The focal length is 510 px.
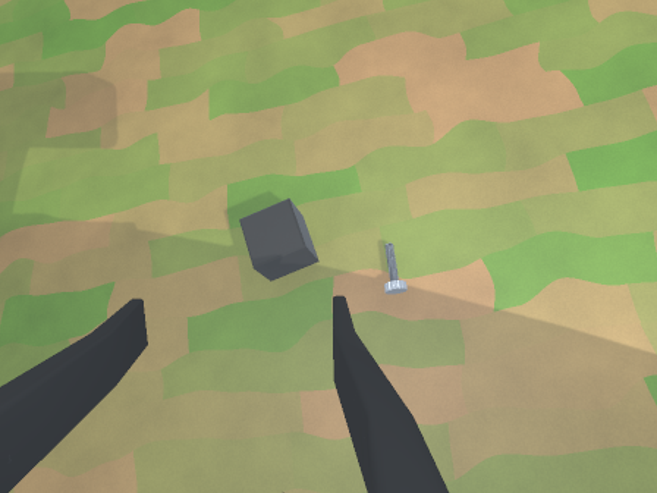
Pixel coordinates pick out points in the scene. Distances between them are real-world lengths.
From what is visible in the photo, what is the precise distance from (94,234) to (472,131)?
0.203 metres

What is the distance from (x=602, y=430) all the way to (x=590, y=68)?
0.160 m

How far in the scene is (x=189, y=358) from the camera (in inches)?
9.38

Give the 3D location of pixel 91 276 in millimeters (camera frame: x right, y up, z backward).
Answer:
(-123, -15, -264)

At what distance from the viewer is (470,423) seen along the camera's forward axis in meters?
0.203

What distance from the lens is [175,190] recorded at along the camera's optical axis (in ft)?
0.883

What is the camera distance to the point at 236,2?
301 millimetres

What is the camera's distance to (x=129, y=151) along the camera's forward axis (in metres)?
0.284

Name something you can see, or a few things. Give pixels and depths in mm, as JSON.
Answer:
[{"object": "block", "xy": [277, 241], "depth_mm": 219}, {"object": "bolt", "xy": [395, 280], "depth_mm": 217}]

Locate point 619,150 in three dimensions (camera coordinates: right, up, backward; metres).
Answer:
(0.128, 0.042, -0.222)

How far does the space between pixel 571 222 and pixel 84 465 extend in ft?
0.790

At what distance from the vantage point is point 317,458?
212 mm

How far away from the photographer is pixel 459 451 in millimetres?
201

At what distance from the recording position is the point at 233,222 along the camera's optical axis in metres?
0.255
